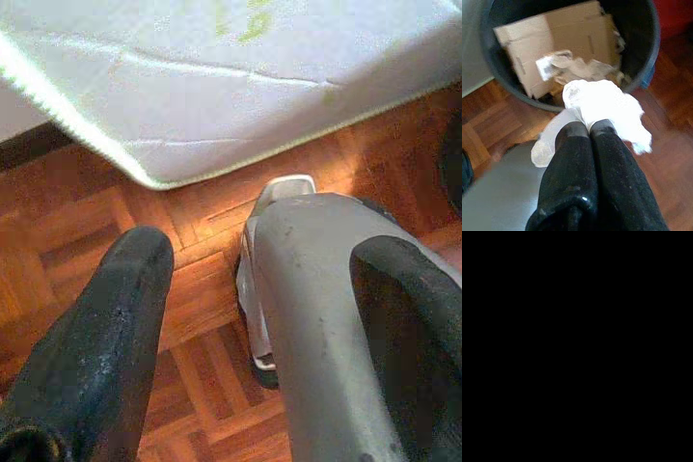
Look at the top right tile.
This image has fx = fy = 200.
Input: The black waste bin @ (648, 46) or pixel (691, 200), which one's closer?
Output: the black waste bin @ (648, 46)
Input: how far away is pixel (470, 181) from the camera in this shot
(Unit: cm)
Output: 56.8 cm
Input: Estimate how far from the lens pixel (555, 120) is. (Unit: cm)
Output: 11.4 cm
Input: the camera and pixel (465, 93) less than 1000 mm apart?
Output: yes
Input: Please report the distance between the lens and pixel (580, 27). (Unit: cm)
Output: 41.0 cm
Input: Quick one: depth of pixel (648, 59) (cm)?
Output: 30.0 cm
